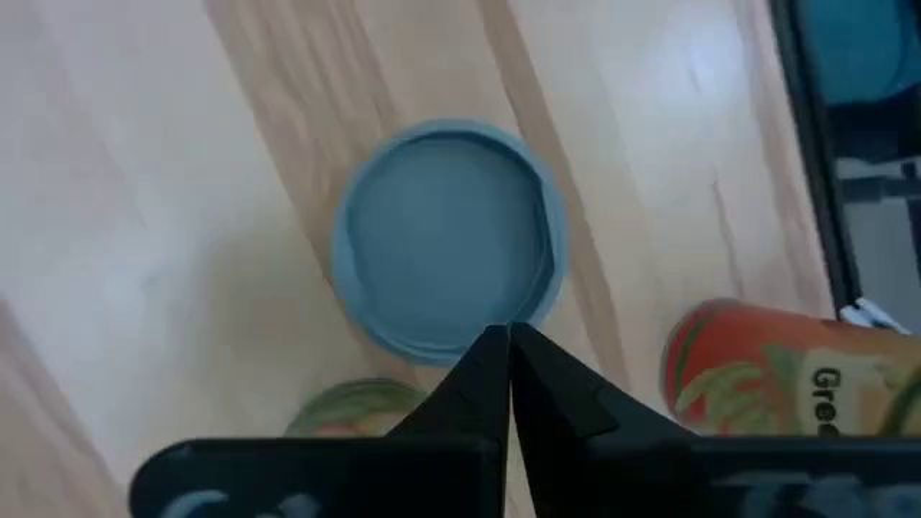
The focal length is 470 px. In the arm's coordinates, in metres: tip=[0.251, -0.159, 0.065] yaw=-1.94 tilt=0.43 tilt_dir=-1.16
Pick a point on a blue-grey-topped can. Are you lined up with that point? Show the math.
Blue-grey-topped can: pixel (446, 238)
Spot straight below the gripper: (436, 306)
Offset right in the image ~ 0.004 m
Offset up in the image ~ 0.025 m
Image right, in the arm's axes = (cos(yaw), sin(yaw)) = (cos(-1.94), sin(-1.94)) = (-0.361, -0.933)
Image up, in the arm's axes = (-sin(yaw), cos(yaw)) = (0.933, -0.361)
Move = offset right * image right + offset up * image up = 0.004 * (-0.361, -0.933) + 0.025 * (0.933, -0.361) = (0.022, -0.013) m
Goal = tip + move = (0.251, -0.159) + (0.022, -0.013) = (0.273, -0.172) m
Distance to move = sqrt(0.022**2 + (-0.013)**2) = 0.026 m
Lined up (within 0.02 m)? 0.026 >= 0.02, so no
